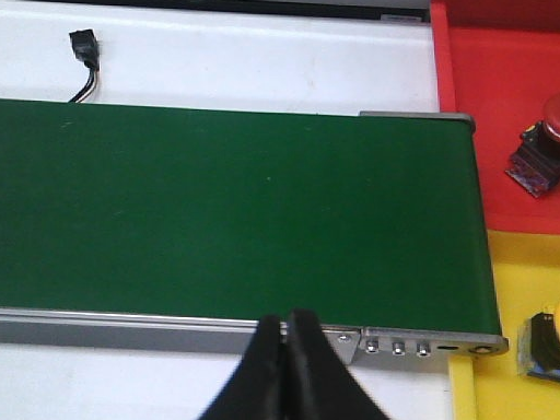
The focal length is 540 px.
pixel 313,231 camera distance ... 33 centimetres.
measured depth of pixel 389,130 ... 36 centimetres.
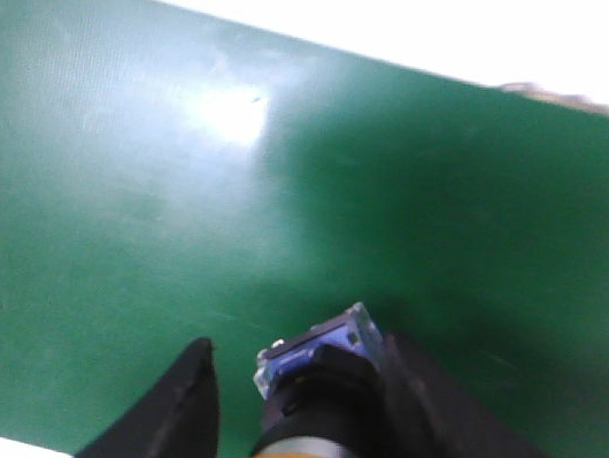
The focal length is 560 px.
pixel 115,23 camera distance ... 17 centimetres.
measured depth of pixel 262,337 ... 18 centimetres.
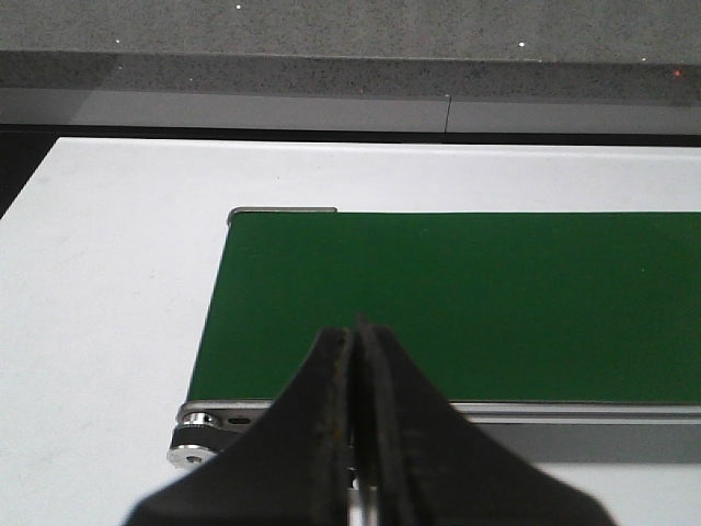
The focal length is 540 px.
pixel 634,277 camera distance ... 35 centimetres.
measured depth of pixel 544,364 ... 30 centimetres.
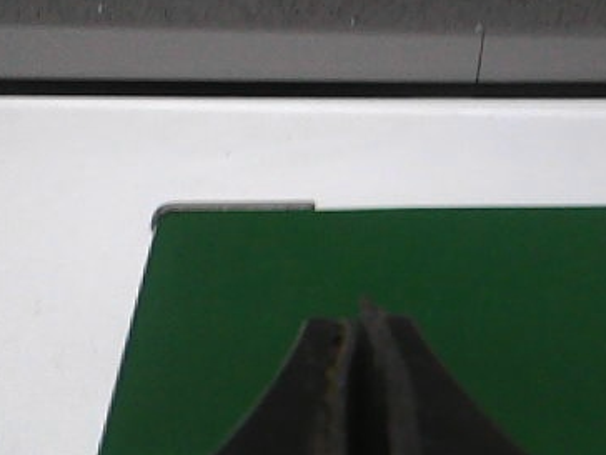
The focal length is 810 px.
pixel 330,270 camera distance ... 37 centimetres.
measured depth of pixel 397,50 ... 56 centimetres.
